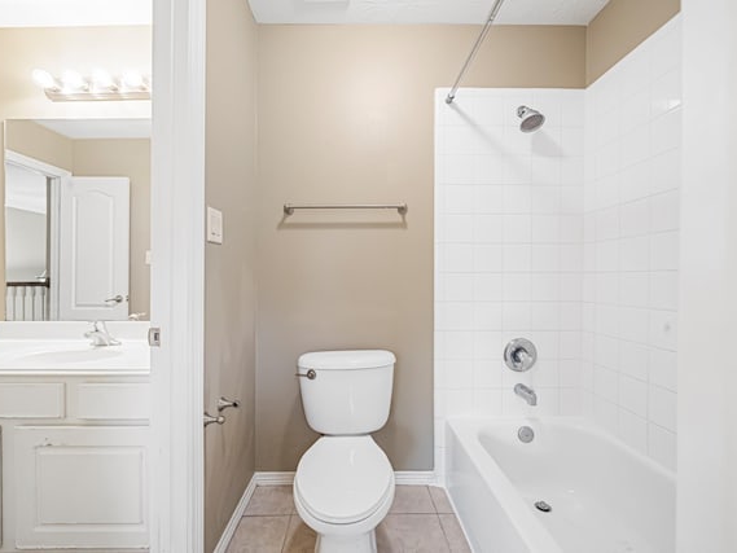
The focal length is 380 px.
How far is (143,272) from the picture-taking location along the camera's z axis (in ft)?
5.98

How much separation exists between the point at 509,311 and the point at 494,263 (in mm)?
262

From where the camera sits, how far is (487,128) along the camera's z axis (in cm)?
201

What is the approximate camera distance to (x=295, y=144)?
1.99m

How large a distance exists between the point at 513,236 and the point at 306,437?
1509 millimetres

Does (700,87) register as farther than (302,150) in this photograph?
No

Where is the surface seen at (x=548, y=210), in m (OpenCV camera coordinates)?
(0.93, -0.34, 2.02)

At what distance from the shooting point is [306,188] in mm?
2004

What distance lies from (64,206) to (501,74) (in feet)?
7.44

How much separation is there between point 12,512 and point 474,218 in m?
2.29

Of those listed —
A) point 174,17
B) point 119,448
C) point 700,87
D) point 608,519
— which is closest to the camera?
point 700,87

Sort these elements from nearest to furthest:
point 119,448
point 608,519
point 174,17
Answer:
point 174,17
point 119,448
point 608,519

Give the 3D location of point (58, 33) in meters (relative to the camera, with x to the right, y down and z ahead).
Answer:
(-1.47, -1.16, 1.78)

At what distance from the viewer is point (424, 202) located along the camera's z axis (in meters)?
2.02

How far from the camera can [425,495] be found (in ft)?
6.30

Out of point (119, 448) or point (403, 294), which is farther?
point (403, 294)

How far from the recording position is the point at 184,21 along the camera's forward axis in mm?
1138

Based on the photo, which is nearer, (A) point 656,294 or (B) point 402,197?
(A) point 656,294

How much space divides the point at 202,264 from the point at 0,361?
3.19 feet

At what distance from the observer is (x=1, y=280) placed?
1.74 metres

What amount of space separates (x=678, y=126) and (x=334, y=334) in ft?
5.48

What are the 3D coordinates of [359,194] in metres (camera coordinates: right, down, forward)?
(-0.05, -0.43, 2.01)

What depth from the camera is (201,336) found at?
4.08 feet
